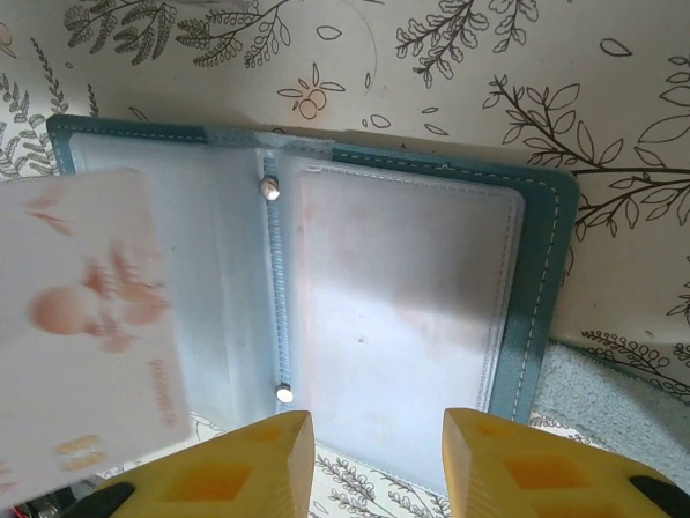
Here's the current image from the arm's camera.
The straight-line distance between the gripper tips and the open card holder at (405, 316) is 1.2 inches.
